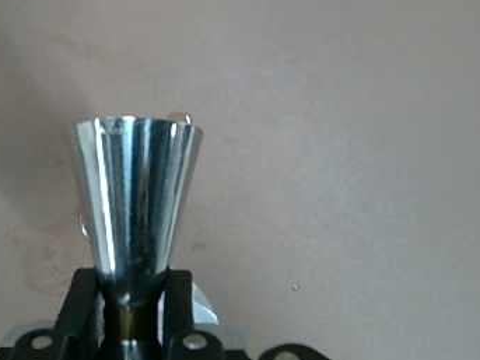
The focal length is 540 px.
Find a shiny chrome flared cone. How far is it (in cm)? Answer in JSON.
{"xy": [135, 161], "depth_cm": 13.6}
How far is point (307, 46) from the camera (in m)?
0.35
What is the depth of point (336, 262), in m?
0.40
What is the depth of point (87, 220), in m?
0.14
